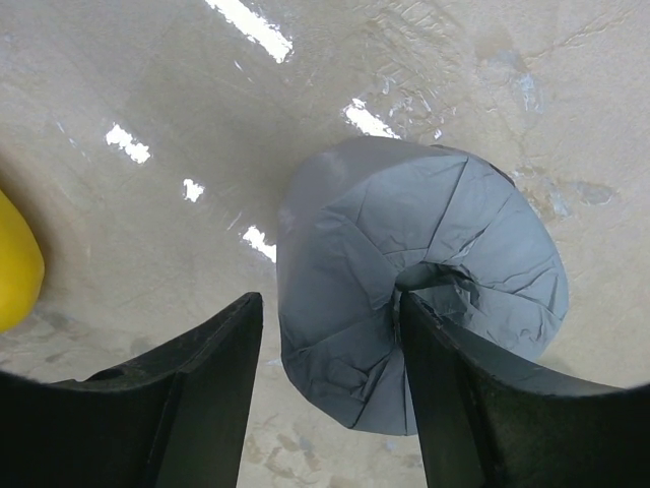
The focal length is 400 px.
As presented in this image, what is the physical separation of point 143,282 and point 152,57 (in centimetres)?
13.0

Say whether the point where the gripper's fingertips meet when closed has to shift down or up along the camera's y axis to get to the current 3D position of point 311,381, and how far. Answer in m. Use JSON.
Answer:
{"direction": "down", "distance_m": 0.028}

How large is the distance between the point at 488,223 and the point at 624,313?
0.700ft

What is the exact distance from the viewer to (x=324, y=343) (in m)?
0.14

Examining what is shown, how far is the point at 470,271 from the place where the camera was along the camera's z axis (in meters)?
0.14

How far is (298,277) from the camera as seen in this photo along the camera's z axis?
0.13m

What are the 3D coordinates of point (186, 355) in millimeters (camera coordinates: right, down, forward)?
(-32, 23, 85)

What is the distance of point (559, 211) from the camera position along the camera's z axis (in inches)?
9.86

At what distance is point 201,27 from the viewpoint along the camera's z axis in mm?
211

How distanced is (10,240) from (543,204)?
0.999ft

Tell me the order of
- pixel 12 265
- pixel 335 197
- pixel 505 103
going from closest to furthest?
pixel 335 197, pixel 12 265, pixel 505 103

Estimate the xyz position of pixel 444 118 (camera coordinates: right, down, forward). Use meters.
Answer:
(0.065, -0.076, 0.231)

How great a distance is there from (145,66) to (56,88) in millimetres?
51

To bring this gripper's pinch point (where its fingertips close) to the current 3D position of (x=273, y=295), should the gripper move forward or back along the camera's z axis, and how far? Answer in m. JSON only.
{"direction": "forward", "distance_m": 0.106}

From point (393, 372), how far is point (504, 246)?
58 millimetres

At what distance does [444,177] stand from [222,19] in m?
0.16

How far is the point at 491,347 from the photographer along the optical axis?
0.09 metres

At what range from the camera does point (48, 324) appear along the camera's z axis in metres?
0.25

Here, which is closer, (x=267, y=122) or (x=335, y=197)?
(x=335, y=197)

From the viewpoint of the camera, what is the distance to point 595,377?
0.938ft

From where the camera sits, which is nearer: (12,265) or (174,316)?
(12,265)

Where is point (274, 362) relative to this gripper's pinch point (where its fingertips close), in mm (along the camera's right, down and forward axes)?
(-38, 58, 119)

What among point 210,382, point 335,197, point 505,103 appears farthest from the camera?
point 505,103

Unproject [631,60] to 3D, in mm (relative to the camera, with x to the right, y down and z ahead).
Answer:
(172, -109, 228)

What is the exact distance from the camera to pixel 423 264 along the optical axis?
0.16 meters

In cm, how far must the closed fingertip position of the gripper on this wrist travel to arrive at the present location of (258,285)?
11.3
